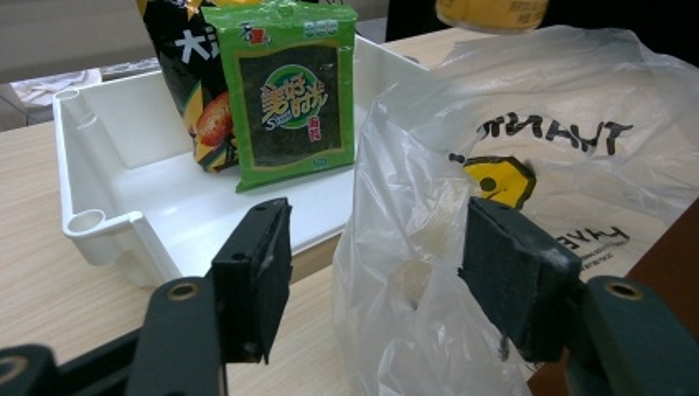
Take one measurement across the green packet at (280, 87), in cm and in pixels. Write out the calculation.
Physical span: about 10.0 cm
Edge pixels: (230, 98), (351, 74)
Span in the image = sqrt((351 - 230)^2 + (98 - 74)^2) = 123 px
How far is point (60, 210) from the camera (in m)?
0.298
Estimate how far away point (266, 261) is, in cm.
7.7
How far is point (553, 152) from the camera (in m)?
0.238
